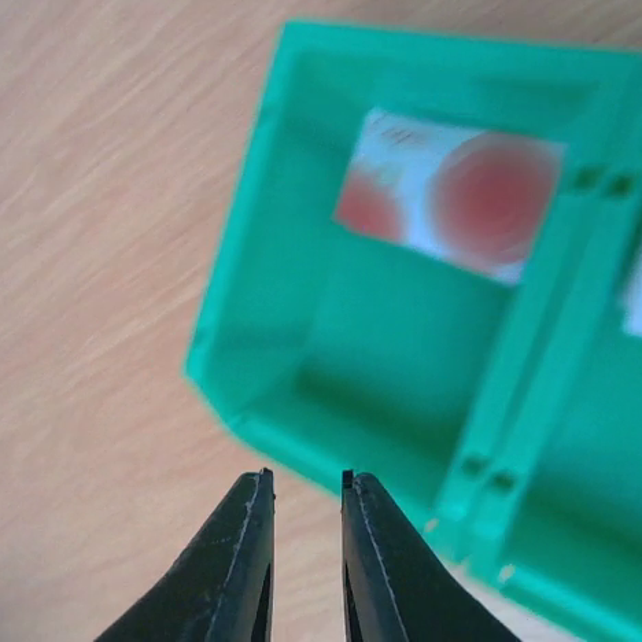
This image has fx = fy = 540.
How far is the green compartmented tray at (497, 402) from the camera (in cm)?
17.1
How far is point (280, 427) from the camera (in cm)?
23.9
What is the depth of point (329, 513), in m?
0.271
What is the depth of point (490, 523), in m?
0.158
